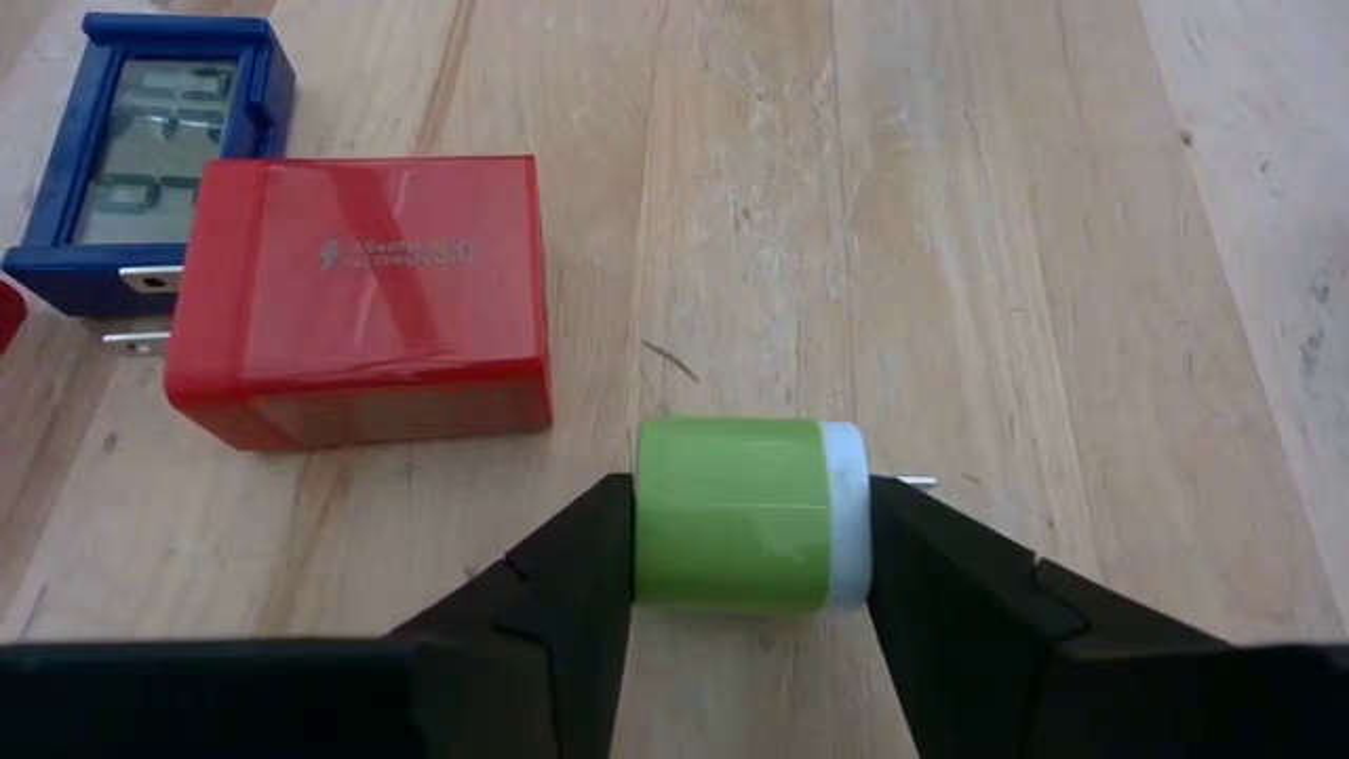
Locate the red charger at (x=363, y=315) first; is the green roll on its left or right side in the image?
[A] left
[B] right
B
With the red charger as the fixed target, is the green roll moved down or up in the image?
[A] down
[B] up
B
Does the red charger span more than 0.1 m in width?
[A] Yes
[B] No
B
